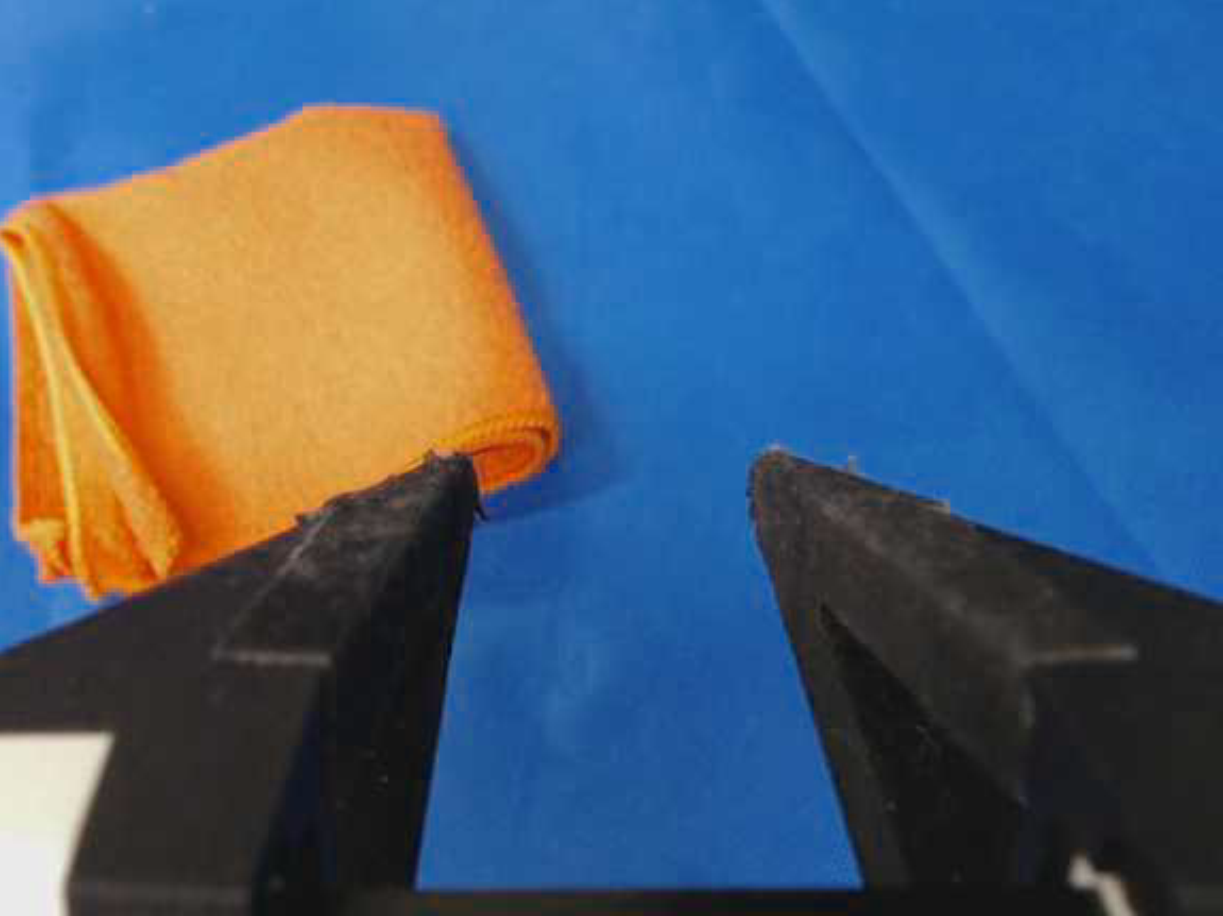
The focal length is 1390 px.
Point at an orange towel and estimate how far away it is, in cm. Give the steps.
Location: (267, 331)
Opposite edges: (15, 407), (504, 270)
Span in pixels = sqrt((504 - 15)^2 + (407 - 270)^2) = 508 px
Real span: about 13.7 cm
Depth = focal length * real span / span in pixels = 1390 * 13.7 / 508 = 37.5 cm
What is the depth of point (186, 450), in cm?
35.8
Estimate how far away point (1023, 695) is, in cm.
8.8
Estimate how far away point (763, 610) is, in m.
0.33
